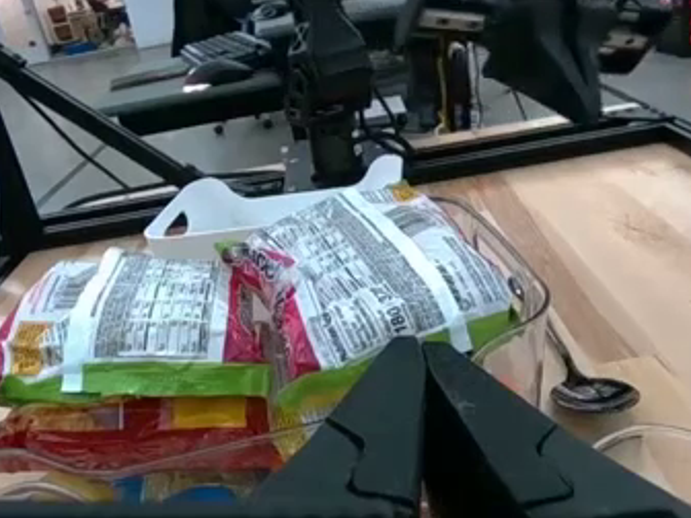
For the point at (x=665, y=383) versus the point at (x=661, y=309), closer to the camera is the point at (x=665, y=383).
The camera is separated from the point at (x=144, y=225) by 75.9 cm.
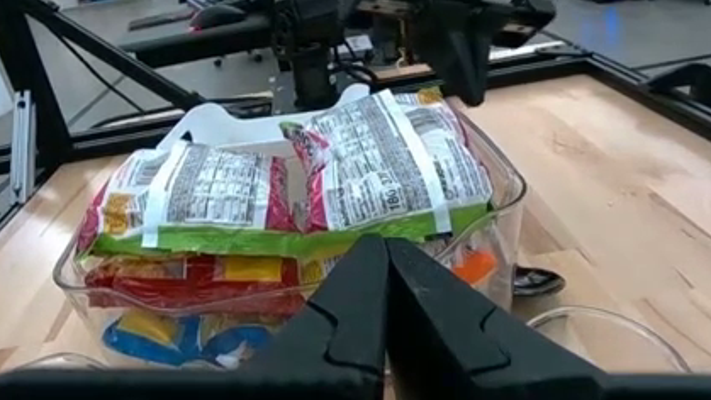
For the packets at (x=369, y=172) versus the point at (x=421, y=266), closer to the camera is the point at (x=421, y=266).
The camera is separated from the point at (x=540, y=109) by 66.3 cm.
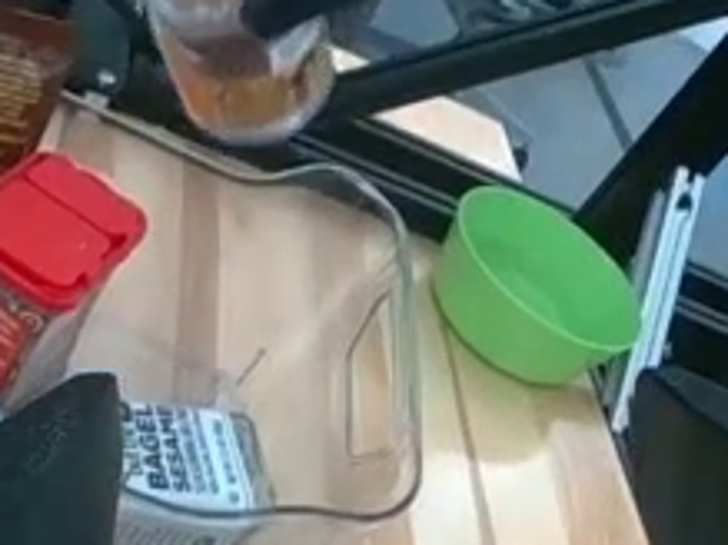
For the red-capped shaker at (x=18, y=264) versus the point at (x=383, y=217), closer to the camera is the red-capped shaker at (x=18, y=264).
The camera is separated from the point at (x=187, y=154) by 56.8 cm.
